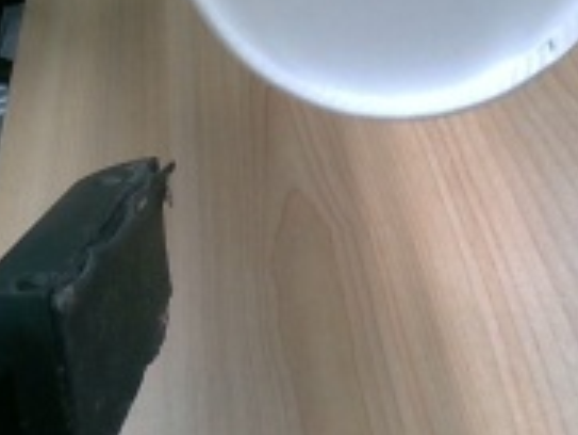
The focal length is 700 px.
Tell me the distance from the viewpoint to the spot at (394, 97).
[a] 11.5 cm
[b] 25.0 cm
a
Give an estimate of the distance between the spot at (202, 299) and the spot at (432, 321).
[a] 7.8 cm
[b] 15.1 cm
a
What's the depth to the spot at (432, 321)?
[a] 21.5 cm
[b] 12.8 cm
a
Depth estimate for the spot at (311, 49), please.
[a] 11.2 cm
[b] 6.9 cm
a
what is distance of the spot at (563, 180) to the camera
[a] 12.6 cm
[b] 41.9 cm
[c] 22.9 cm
c
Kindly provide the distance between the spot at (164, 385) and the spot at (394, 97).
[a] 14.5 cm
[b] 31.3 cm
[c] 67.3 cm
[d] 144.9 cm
a
